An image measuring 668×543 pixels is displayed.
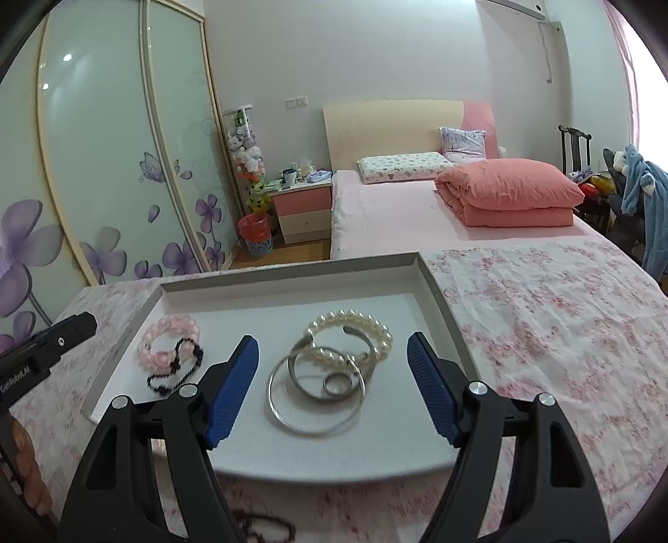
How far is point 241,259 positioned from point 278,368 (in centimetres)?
192.3

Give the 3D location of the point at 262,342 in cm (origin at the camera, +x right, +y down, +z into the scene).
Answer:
(-6.6, 6.6, 22.8)

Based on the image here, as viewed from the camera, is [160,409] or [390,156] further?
[390,156]

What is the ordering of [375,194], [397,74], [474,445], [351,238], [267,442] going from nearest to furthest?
[474,445], [267,442], [351,238], [375,194], [397,74]

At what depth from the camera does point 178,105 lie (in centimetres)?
121.4

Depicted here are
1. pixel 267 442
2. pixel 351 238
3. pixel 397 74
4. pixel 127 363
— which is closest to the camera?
pixel 267 442

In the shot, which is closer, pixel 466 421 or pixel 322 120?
pixel 466 421

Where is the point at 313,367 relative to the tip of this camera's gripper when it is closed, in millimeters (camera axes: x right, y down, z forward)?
(-17, 40, 65)

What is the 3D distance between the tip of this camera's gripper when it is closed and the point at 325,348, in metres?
0.083

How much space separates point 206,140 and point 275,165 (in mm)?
645

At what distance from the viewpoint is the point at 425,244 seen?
925 millimetres

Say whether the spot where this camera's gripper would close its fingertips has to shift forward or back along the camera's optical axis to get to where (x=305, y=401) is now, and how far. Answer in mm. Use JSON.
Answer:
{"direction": "forward", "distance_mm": 43}

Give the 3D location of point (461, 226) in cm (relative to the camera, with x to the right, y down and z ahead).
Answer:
(55.0, -19.4, 100.6)

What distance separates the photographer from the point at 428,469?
9.3cm

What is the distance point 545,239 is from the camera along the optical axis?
32.27 inches

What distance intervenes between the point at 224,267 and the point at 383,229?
4.307 ft

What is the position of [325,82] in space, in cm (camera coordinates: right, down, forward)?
(-6.1, -149.5, 164.5)

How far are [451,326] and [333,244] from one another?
35.69 inches

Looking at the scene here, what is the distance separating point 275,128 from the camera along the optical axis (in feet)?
6.094

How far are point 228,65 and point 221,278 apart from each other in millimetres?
2255

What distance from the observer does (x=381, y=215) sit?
1.177 metres

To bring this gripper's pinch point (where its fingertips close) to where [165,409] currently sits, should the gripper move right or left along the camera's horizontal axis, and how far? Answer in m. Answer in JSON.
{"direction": "left", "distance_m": 0.053}

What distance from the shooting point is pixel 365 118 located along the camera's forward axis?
5.740 ft

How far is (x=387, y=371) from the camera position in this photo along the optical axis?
185mm

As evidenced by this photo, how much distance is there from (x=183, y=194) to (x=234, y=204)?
742 millimetres

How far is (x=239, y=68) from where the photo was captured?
154.0cm
